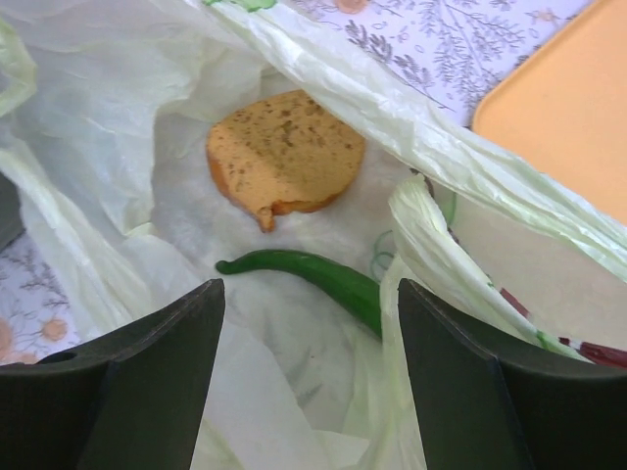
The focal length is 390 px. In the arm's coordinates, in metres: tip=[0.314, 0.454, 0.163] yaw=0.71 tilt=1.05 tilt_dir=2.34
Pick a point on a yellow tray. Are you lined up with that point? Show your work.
Yellow tray: at (558, 112)
Spot straight below the gripper: (331, 297)
Offset right in the image: about 0.172 m
Offset up in the image: about 0.138 m
Image right, in the arm's axes = (cos(yaw), sin(yaw)) = (cos(0.71), sin(0.71)) = (0.758, 0.652)
Image up, in the arm's axes = (-sin(yaw), cos(yaw)) = (-0.652, 0.758)
Move = offset right * image right + offset up * image up = 0.172 * (0.758, 0.652) + 0.138 * (-0.652, 0.758) = (0.040, 0.217) m
Target = tip + move = (0.314, 0.454) + (0.040, 0.217) = (0.354, 0.671) m
Length of the move = sqrt(0.040^2 + 0.217^2) = 0.221 m
Lined up (within 0.02 m)? 0.221 >= 0.02, so no
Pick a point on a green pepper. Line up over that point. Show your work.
Green pepper: at (347, 286)
Spot straight below the gripper: (331, 297)
Offset right in the image: about 0.011 m
Offset up in the image: about 0.009 m
Image right, in the arm's axes = (cos(yaw), sin(yaw)) = (cos(0.71), sin(0.71)) = (0.758, 0.652)
Image up, in the arm's axes = (-sin(yaw), cos(yaw)) = (-0.652, 0.758)
Move = offset right * image right + offset up * image up = 0.011 * (0.758, 0.652) + 0.009 * (-0.652, 0.758) = (0.002, 0.014) m
Target = tip + move = (0.314, 0.454) + (0.002, 0.014) = (0.316, 0.468) m
Length of the move = sqrt(0.002^2 + 0.014^2) = 0.014 m
Lined up to begin with (within 0.02 m)? 0.014 < 0.02, so yes
